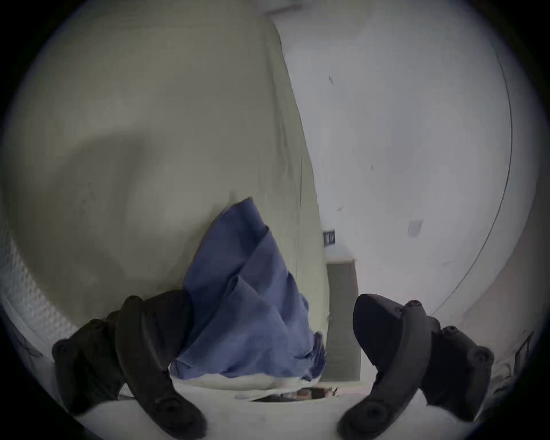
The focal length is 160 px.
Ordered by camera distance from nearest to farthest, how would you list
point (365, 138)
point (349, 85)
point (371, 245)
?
point (349, 85) < point (365, 138) < point (371, 245)

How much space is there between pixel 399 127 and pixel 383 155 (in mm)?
254

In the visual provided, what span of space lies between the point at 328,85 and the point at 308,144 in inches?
17.62

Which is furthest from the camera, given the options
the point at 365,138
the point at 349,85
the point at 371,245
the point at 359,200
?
the point at 371,245

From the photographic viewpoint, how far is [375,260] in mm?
1576

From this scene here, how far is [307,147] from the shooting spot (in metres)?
1.06

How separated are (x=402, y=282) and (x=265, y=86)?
2.56 metres

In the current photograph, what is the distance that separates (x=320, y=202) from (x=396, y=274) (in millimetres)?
1492

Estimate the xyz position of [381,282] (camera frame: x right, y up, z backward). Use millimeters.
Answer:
(1411, -817, -1769)

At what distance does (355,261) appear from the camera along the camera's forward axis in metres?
1.53

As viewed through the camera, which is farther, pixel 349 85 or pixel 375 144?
pixel 375 144

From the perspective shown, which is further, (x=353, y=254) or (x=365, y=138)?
(x=353, y=254)

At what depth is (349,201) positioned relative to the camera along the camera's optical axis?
1.25m

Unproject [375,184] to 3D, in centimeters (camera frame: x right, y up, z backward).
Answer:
(78.5, 28.2, -110.8)

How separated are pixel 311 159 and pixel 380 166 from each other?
53.7 cm

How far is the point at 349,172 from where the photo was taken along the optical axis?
110.3 cm

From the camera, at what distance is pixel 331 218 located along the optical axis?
4.505 ft

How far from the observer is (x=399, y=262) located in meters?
1.52

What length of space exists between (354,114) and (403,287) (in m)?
2.34

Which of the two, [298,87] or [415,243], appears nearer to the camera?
[298,87]

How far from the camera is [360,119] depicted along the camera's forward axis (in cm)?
85.7

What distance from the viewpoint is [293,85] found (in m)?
0.81

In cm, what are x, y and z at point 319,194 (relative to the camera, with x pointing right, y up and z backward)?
(35.4, 21.4, -126.1)
